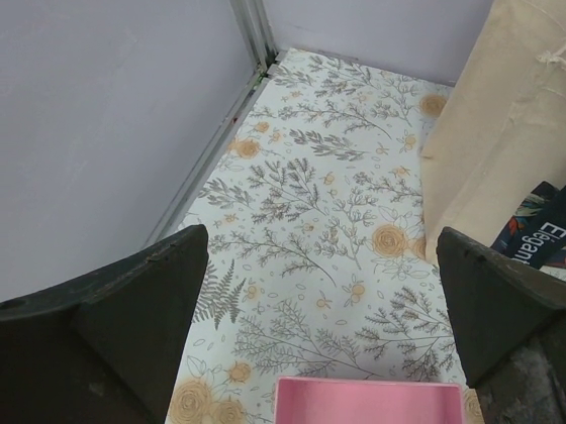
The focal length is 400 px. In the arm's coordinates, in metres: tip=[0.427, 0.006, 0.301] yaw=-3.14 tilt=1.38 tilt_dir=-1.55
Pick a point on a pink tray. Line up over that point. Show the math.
Pink tray: at (306, 401)
Spot straight below the gripper: (348, 343)
Gap right in the image ≈ -0.041 m
Gap up in the image ≈ -0.053 m
Image right, in the arm's axes = (cos(yaw), sin(yaw)) = (cos(-3.14), sin(-3.14)) = (-1.000, -0.002)
Image up, in the arm's axes = (-sin(yaw), cos(yaw)) = (0.002, -1.000)
Move = gap right × image right + gap up × image up = -0.041 × (-1.000, -0.002) + (-0.053) × (0.002, -1.000) = (0.041, 0.053) m
Target = tip + move = (0.427, 0.006) + (0.041, 0.053) = (0.468, 0.059) m
Length of the move = √(0.041² + 0.053²) = 0.067 m
Already lined up (within 0.02 m)? 0.067 ≥ 0.02, so no
